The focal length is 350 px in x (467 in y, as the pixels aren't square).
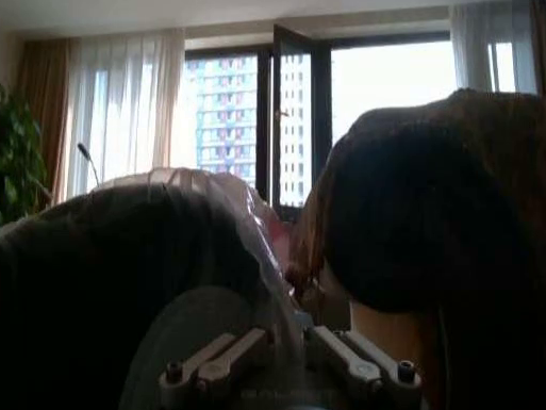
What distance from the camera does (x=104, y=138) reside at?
336.9 cm

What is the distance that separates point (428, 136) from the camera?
1.657 feet

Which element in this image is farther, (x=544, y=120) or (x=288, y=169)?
(x=288, y=169)

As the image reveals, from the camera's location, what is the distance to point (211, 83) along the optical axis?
11.688 ft

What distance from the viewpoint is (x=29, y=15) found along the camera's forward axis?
3.064m

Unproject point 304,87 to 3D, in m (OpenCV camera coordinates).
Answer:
(0.307, -0.855, 3.401)

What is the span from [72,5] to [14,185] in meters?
1.274

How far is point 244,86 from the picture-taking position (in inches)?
138.14

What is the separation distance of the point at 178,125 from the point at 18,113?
126.4 centimetres

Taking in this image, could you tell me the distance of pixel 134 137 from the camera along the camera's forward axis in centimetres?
332.1

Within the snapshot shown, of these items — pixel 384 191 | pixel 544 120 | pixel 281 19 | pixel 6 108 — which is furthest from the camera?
pixel 281 19

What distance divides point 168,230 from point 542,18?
12.117ft

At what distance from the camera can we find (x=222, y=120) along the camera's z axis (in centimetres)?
348.6

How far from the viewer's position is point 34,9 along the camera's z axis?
2.982m

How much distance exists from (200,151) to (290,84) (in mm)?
1012

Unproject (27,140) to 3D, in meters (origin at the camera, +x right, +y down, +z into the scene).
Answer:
(-1.957, -0.388, 2.667)

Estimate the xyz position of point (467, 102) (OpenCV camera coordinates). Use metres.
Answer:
(0.625, -0.246, 1.136)

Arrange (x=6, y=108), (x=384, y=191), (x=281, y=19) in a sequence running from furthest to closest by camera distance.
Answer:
(x=281, y=19) → (x=6, y=108) → (x=384, y=191)

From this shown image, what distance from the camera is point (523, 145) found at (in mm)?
1038

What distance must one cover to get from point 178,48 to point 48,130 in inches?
55.36

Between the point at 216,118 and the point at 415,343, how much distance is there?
3.186 meters

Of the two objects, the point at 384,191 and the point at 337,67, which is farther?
the point at 337,67
